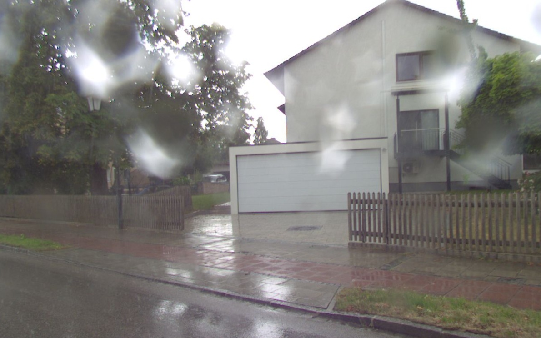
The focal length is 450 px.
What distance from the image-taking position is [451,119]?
21.9m

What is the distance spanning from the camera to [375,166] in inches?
657

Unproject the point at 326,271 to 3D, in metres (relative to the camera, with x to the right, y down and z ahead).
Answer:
(2.10, 3.74, 16.84)

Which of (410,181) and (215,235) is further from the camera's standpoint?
(410,181)

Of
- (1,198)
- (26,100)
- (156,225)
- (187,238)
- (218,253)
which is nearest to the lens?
(218,253)

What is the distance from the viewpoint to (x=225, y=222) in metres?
15.2

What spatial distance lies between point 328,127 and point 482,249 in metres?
15.6

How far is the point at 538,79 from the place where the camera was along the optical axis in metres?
10.3

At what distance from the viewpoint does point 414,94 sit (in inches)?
809

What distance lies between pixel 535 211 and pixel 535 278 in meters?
1.02

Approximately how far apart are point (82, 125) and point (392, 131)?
46.3 feet

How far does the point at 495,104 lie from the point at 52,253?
11.3 m

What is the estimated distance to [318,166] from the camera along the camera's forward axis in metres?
17.1

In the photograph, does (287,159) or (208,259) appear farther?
(287,159)

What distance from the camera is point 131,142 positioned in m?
19.1

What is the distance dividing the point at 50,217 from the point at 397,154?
1497 centimetres

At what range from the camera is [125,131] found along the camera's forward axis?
19169mm

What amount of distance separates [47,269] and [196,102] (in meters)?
12.1

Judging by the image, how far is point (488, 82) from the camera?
439 inches

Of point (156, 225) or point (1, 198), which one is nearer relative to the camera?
point (156, 225)

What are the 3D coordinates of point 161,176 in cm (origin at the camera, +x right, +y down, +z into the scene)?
(-909, 58, 3771)

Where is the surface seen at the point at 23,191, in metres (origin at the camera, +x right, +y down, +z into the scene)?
(-11.72, 1.03, 21.24)

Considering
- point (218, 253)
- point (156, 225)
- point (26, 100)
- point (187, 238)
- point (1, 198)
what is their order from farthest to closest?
point (1, 198), point (26, 100), point (156, 225), point (187, 238), point (218, 253)
